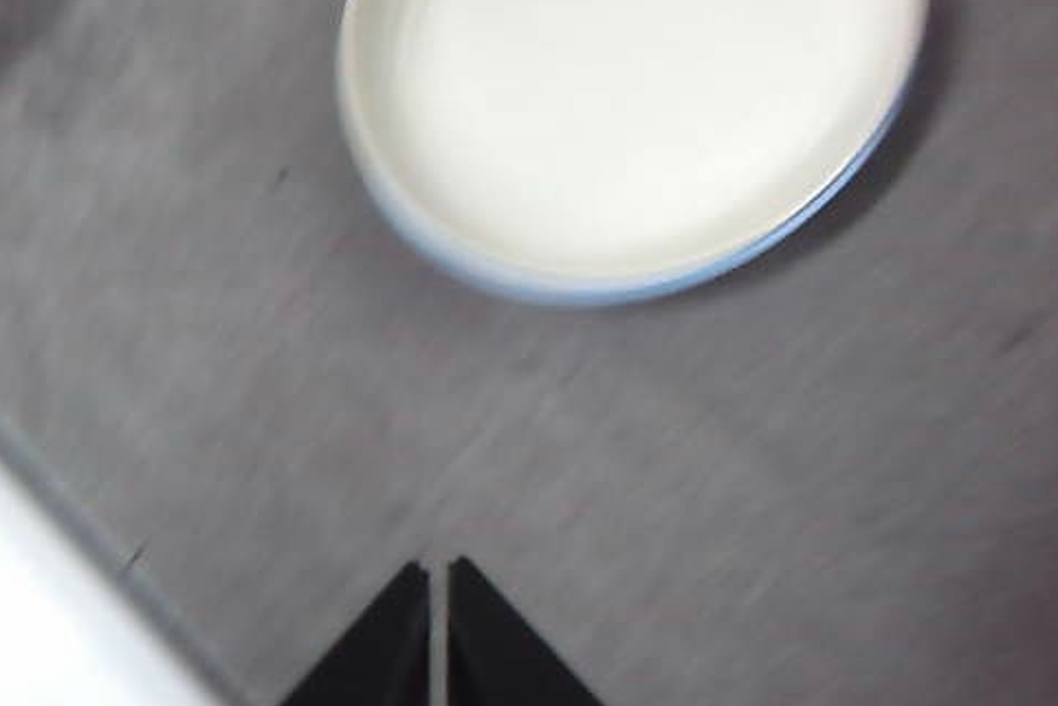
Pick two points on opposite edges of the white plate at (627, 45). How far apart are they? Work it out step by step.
True size ≈ 20.0 cm
Edges: (339, 67), (909, 67)
Size in pixels = 909 − 339 = 570 px
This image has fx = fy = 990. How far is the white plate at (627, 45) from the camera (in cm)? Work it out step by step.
Depth = focal length × true size ÷ size in pixels = 990 × 20.0 ÷ 570 = 34.7 cm
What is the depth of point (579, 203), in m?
0.363
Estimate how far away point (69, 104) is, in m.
0.462
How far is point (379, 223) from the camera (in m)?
0.396
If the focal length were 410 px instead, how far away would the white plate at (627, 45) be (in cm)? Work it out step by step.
Depth = focal length × true size ÷ size in pixels = 410 × 20.0 ÷ 570 = 14.4 cm
